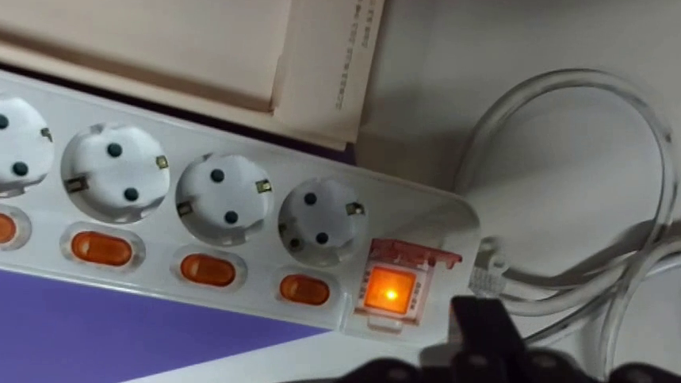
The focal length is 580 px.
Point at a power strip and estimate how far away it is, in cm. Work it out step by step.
Location: (39, 180)
Edge pixels: (130, 292), (177, 119)
Apparent span = sqrt((177 - 130)**2 + (292 - 119)**2) = 179 px
Real span ~ 7.3 cm
Distance from the camera = focal length * real span / apparent span = 580 * 7.3 / 179 = 23.7 cm
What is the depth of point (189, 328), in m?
0.29
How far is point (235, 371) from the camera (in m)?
0.30
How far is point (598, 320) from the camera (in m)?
0.35
